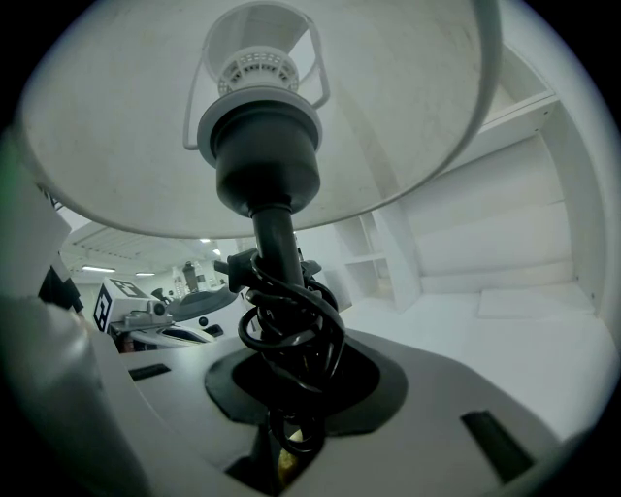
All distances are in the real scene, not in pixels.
The spot at x=241, y=310 and the spot at x=313, y=240 sit about 85.9 cm from each other.
Seen from the camera, the spot at x=241, y=310 lies at a depth of 82.6 cm.
Of the spot at x=202, y=289 and the spot at x=313, y=240, the one farther from the camera is the spot at x=313, y=240.
The camera is separated from the spot at x=377, y=289 by 83.6 cm.
